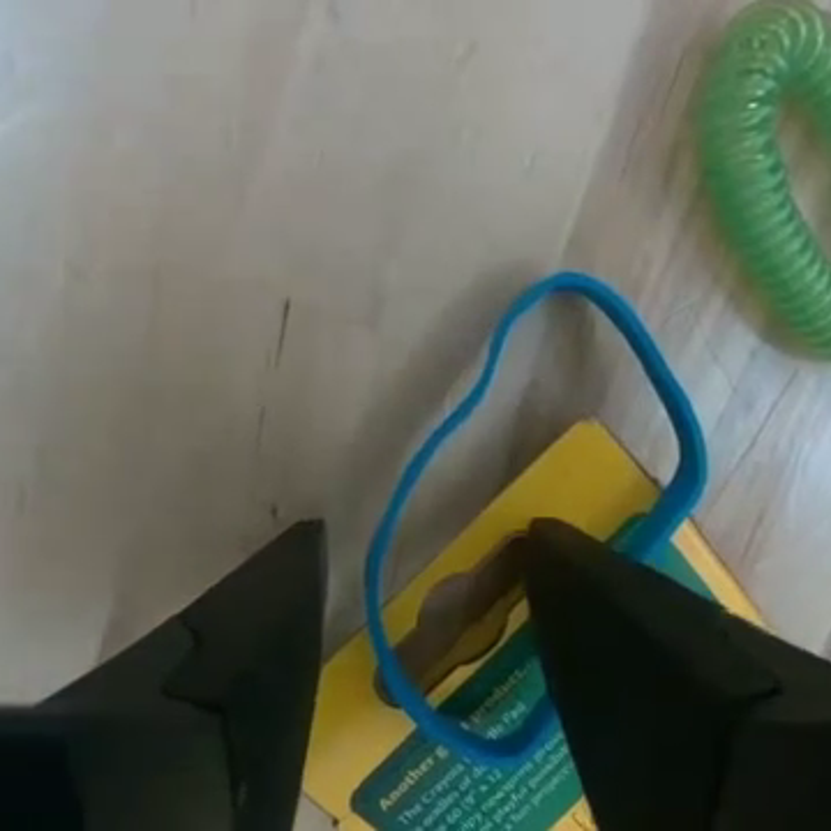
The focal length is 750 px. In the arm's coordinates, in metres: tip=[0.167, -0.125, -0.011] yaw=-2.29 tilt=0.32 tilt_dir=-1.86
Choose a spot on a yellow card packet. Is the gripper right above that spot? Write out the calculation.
Yellow card packet: at (601, 472)
Going straight down, the gripper lands at: (433, 552)
Offset right in the image ≈ 0.021 m
Offset up in the image ≈ 0.013 m
Image right, in the arm's axes = (cos(yaw), sin(yaw)) = (cos(-2.29), sin(-2.29)) = (-0.659, -0.752)
Image up, in the arm's axes = (-sin(yaw), cos(yaw)) = (0.752, -0.659)
Move = offset right × image right + offset up × image up = 0.021 × (-0.659, -0.752) + 0.013 × (0.752, -0.659) = (-0.004, -0.024) m
Goal = tip + move = (0.167, -0.125) + (-0.004, -0.024) = (0.163, -0.149) m
Length of the move = √((-0.004)² + (-0.024)²) = 0.024 m
Lined up (within 0.02 m)? 0.024 ≥ 0.02, so no
